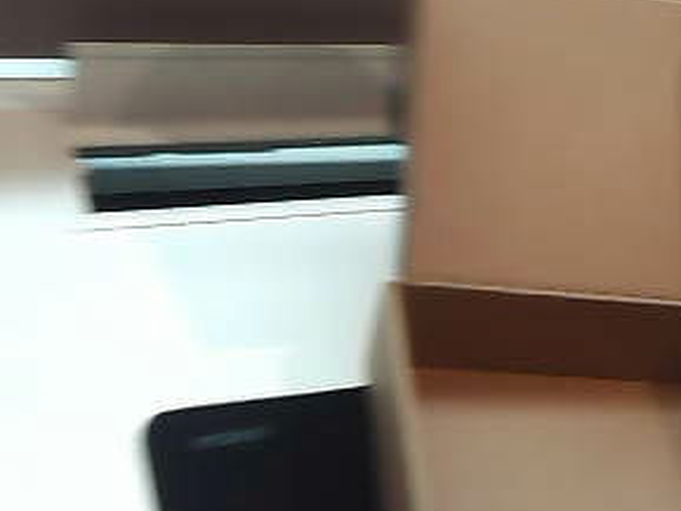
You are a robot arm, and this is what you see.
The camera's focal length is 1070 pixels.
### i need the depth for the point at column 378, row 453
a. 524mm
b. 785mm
a

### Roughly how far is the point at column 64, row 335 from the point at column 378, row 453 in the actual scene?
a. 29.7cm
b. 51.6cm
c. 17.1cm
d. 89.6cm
c

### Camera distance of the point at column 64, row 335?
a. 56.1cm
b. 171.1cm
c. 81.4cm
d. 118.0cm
a

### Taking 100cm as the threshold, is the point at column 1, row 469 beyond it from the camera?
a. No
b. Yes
a

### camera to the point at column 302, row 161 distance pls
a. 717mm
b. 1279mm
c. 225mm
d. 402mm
a

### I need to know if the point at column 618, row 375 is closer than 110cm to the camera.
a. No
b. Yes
b

